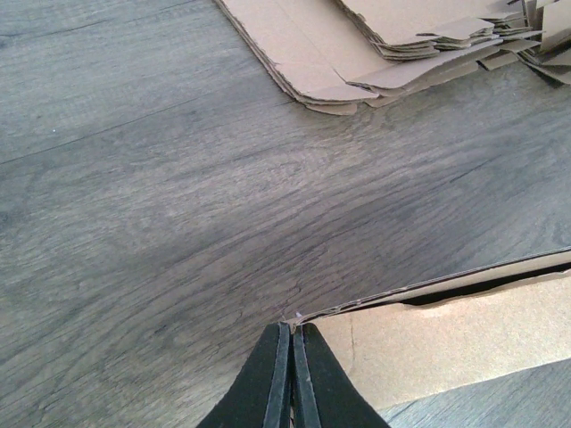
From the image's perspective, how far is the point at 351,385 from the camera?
0.201 ft

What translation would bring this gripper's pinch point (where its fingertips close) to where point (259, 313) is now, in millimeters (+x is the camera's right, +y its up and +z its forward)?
(-21, -32, 146)

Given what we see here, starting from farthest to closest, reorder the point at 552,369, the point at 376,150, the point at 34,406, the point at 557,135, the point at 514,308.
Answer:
1. the point at 557,135
2. the point at 376,150
3. the point at 552,369
4. the point at 34,406
5. the point at 514,308

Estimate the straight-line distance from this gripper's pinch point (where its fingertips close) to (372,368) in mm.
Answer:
31

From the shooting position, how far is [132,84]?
32.1 centimetres

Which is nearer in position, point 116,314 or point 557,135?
point 116,314

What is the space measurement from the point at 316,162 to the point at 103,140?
180mm

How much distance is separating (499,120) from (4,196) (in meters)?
0.456

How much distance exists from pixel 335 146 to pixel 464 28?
0.214 metres

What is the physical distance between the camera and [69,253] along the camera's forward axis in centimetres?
24.2

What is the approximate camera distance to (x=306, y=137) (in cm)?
32.0

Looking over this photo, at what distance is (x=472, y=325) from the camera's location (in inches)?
4.61

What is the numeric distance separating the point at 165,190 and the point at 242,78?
14.3 centimetres

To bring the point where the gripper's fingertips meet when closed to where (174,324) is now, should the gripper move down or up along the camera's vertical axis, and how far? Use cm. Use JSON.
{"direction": "down", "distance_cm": 3.6}

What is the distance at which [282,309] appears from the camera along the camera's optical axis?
245 millimetres

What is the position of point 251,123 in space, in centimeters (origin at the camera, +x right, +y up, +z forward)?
(-3.5, 8.5, 31.9)

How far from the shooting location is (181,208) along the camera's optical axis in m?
0.270

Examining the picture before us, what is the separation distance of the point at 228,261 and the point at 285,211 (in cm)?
6.1

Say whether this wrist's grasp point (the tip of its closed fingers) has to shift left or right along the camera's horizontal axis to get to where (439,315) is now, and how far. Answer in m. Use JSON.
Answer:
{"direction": "right", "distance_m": 0.050}

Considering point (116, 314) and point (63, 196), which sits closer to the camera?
point (116, 314)

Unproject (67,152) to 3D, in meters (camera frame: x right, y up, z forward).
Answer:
(-0.178, 0.052, 0.278)

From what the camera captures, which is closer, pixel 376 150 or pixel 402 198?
pixel 402 198

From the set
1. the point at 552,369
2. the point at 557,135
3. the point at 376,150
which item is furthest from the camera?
the point at 557,135

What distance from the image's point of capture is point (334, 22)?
0.389 meters

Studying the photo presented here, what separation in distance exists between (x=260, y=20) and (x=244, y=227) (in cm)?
24.4

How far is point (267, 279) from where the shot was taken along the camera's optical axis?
9.99 inches

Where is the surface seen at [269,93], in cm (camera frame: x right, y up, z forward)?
(-1.9, 12.1, 33.9)
